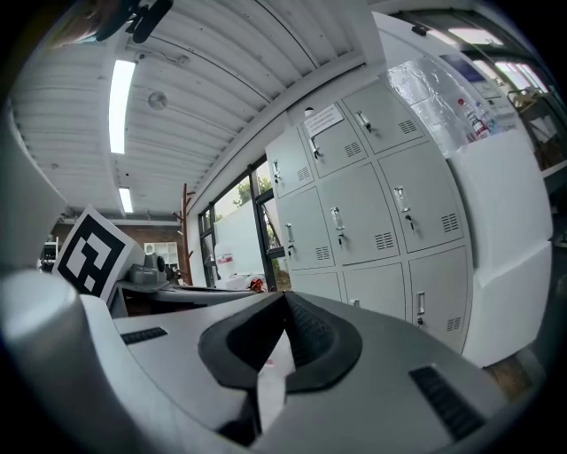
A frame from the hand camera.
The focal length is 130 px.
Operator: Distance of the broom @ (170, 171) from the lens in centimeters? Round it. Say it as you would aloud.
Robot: no broom visible
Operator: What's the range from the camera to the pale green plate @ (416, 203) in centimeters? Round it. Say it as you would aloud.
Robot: not visible
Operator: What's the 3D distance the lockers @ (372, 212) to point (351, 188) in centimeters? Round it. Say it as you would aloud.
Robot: fifteen centimetres
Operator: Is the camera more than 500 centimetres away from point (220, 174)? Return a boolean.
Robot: false
